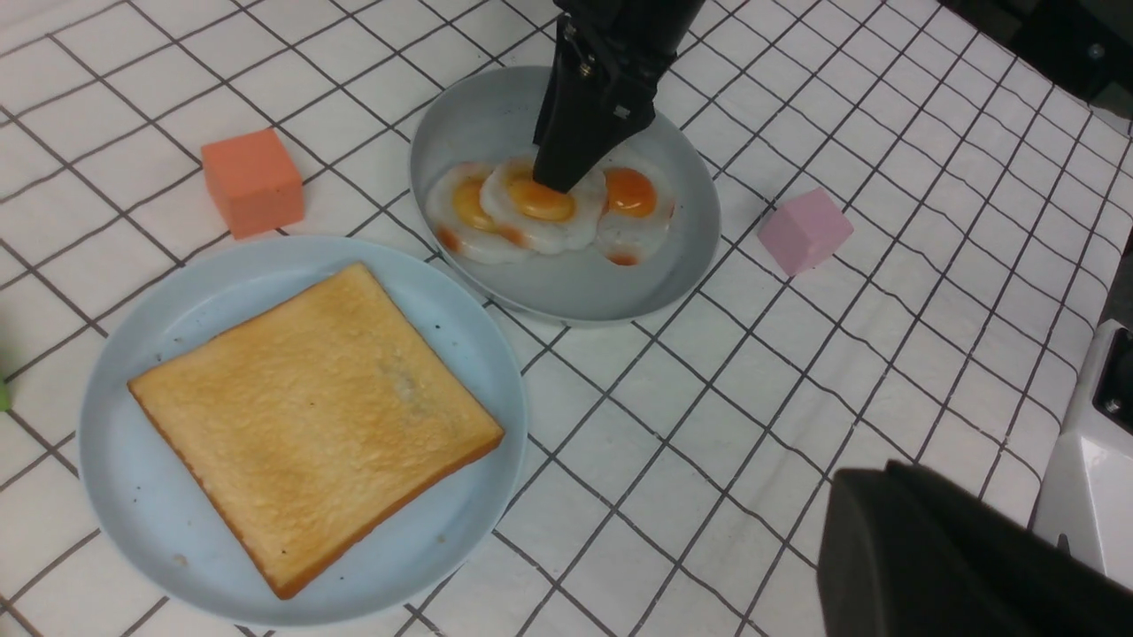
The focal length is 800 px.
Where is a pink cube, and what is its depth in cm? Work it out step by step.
Position in the image: (805, 229)
Edge pixels: (772, 256), (835, 206)
Size in pixels = sqrt((835 - 772)**2 + (256 - 206)**2) = 80 px
Actual size ~ 4.8 cm
Depth = focal length * actual size / size in pixels = 800 * 4.8 / 80 = 48.0 cm
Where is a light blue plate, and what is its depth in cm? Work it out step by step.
Position in the image: (133, 495)
Edge pixels: (77, 431), (527, 431)
Size in pixels = 527 - 77 = 450 px
Actual size ~ 19.2 cm
Depth = focal length * actual size / size in pixels = 800 * 19.2 / 450 = 34.1 cm
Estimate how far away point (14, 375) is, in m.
0.351
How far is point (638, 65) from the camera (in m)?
0.376
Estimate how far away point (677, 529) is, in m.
0.398
